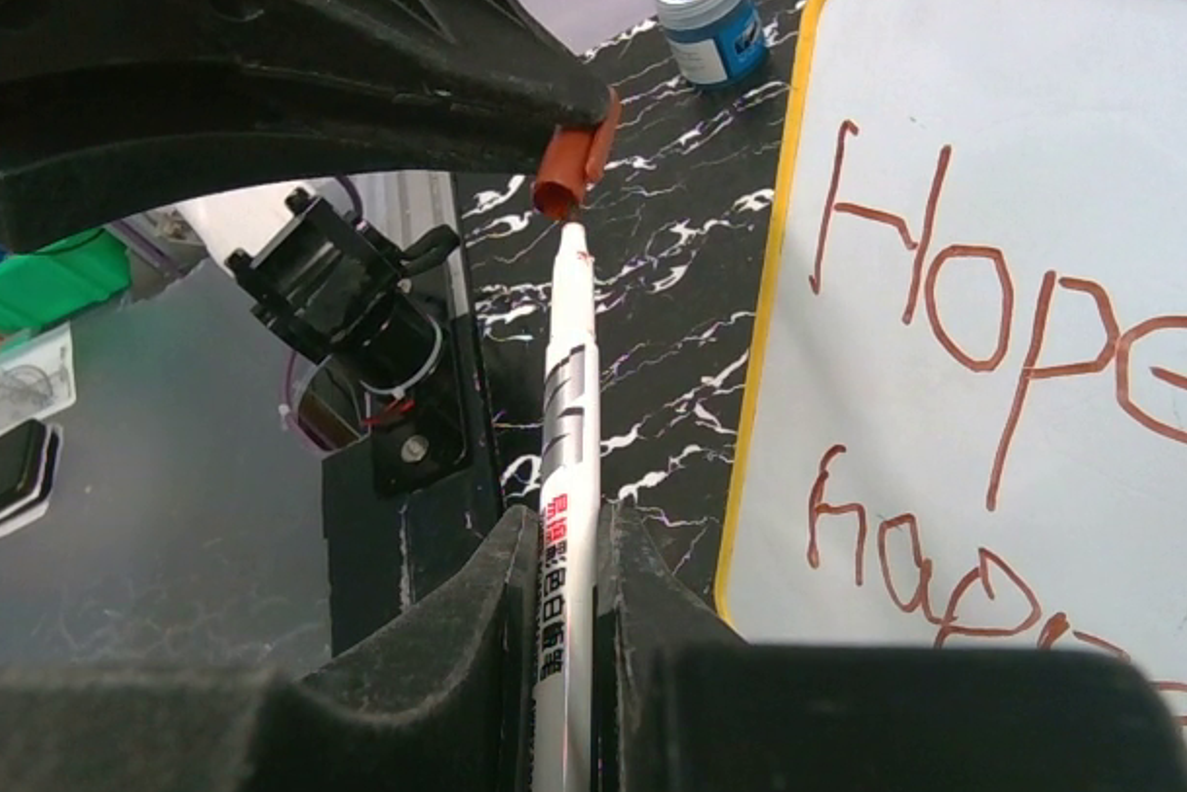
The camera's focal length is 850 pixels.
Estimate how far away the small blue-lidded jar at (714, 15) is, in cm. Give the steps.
Physical span: about 5.9 cm
Edges: (667, 37), (749, 0)
Apparent span = sqrt((749 - 667)^2 + (37 - 0)^2) = 90 px
Distance from the camera = focal length * physical span / apparent span = 850 * 5.9 / 90 = 55.7 cm
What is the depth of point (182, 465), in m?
0.643
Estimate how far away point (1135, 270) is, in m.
0.202
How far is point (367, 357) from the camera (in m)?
0.525
